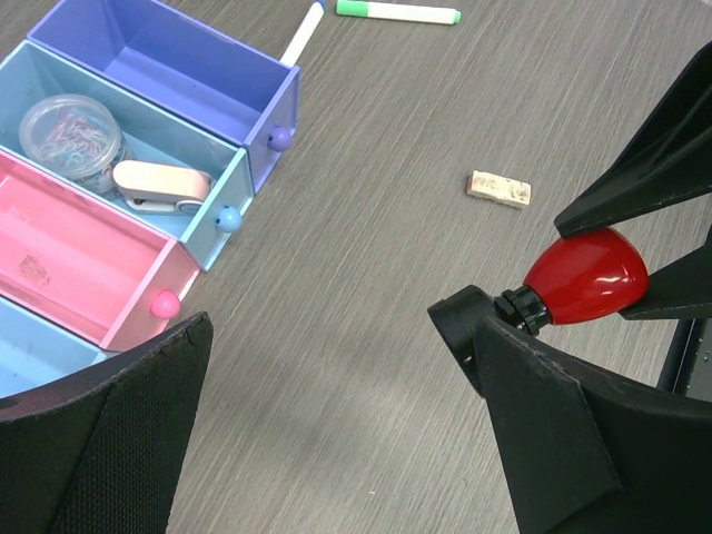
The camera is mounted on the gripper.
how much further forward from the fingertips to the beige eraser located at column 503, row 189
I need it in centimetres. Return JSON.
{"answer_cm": 21.4}
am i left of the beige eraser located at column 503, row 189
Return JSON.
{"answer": true}
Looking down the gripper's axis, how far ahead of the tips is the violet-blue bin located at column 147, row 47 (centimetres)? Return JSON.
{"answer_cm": 29.4}
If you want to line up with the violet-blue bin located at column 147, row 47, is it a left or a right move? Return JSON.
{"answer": "left"}
